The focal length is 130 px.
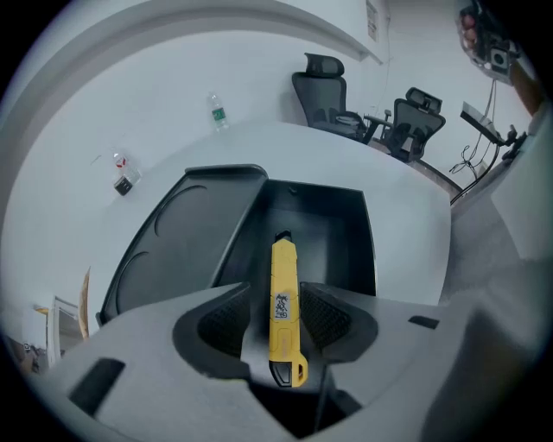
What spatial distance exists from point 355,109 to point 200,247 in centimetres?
222.3

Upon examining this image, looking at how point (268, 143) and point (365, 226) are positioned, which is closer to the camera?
point (365, 226)

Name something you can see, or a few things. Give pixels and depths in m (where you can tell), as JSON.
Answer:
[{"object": "open black box", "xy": [342, 233], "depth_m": 0.175}, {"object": "yellow utility knife", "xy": [282, 302]}]

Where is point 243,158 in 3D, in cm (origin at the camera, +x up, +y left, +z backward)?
(18.3, 9.5, -36.6)

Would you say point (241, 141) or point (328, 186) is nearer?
point (328, 186)

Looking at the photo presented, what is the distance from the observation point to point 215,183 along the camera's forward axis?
0.560ft

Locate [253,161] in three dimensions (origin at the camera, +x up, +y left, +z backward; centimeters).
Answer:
(16.3, 6.0, -34.6)

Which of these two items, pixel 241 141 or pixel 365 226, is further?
pixel 241 141

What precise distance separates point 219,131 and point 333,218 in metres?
0.769

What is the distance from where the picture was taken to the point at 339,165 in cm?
28.9

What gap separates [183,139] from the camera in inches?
21.78

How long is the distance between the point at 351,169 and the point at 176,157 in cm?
70.3

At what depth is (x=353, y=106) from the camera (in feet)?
4.077

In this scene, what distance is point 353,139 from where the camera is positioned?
0.655 meters

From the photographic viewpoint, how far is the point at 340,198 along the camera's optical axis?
156 millimetres

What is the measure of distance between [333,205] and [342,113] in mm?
1041

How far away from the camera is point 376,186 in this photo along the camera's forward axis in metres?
0.234

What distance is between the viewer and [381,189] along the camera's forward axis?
0.227m
